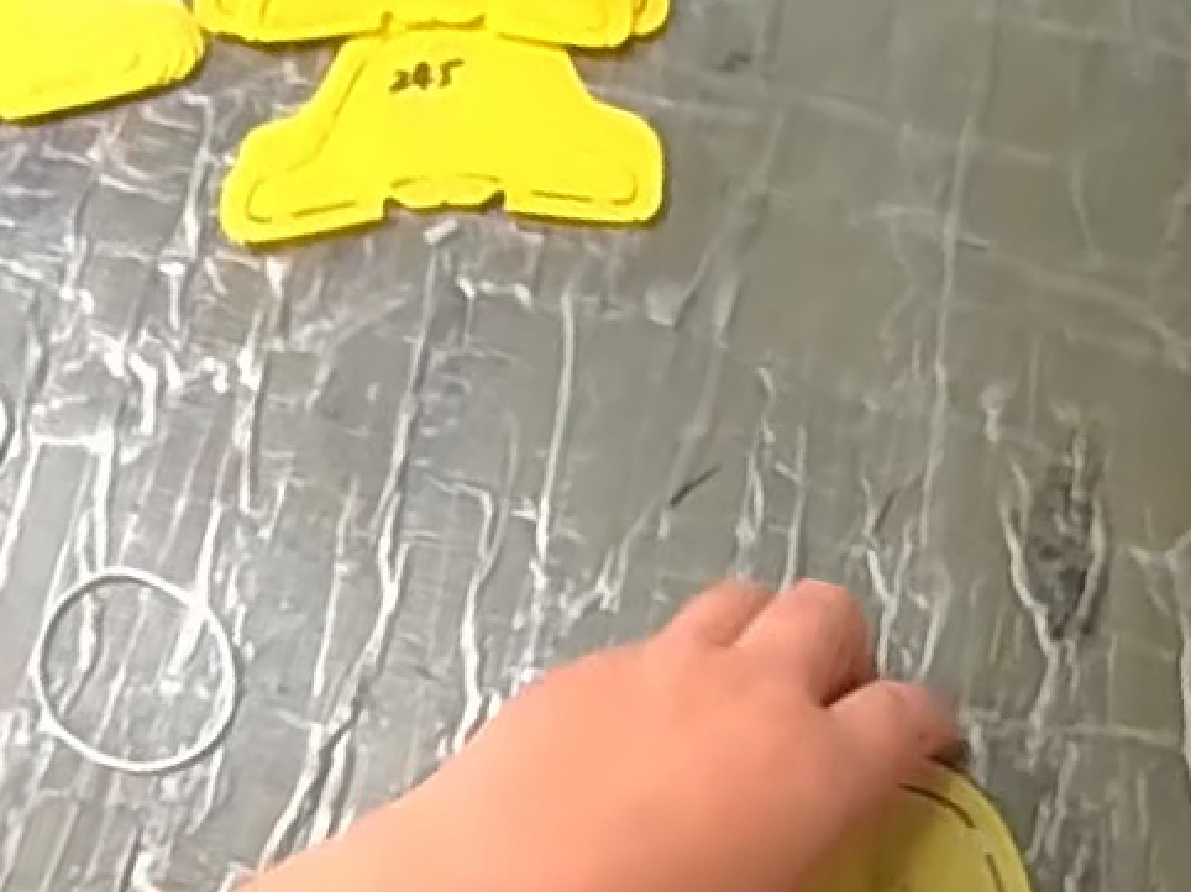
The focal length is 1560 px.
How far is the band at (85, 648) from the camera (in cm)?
41.4
